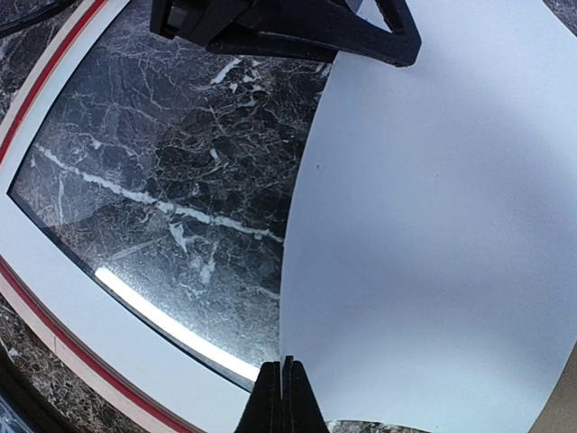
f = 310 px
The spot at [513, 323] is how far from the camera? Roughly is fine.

17 centimetres

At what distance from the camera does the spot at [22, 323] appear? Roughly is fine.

19 centimetres

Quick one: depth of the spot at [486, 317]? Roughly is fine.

17 centimetres

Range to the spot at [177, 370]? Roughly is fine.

18 centimetres

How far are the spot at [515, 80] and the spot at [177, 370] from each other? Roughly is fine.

30 centimetres

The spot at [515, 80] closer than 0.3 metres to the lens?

Yes

